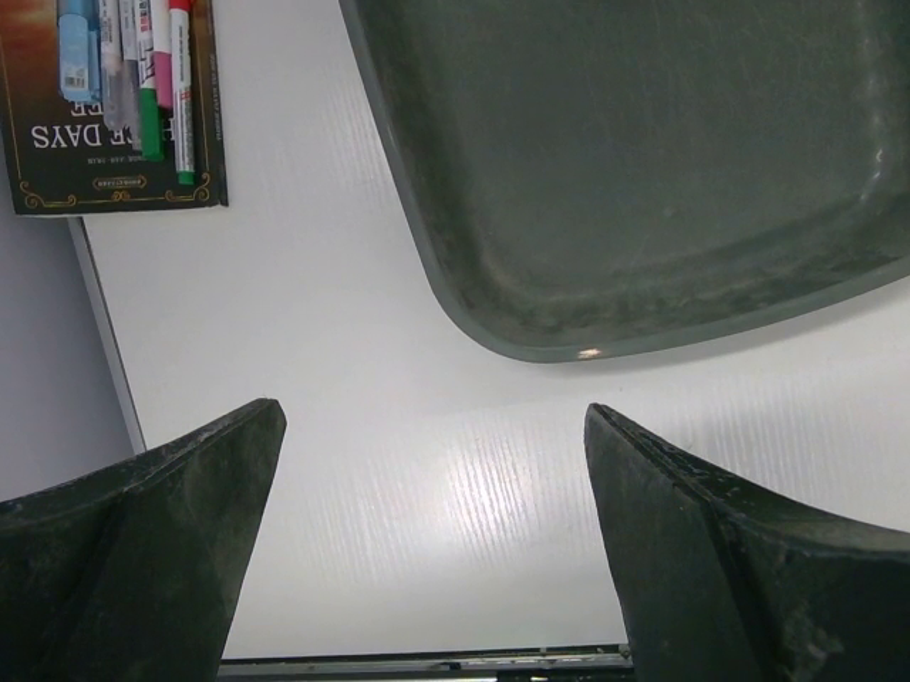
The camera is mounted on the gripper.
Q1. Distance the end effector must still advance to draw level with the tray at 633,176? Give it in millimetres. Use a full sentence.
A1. The gripper's remaining advance to be level with the tray at 633,176 is 187 millimetres.

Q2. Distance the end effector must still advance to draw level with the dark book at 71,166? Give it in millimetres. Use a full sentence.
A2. The gripper's remaining advance to be level with the dark book at 71,166 is 238 millimetres.

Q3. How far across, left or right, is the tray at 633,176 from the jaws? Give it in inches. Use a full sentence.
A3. The arm's lateral step to align the jaws with the tray at 633,176 is 3.8 inches to the right.

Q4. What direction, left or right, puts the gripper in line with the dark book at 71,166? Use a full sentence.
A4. The dark book at 71,166 is positioned to the gripper's left.

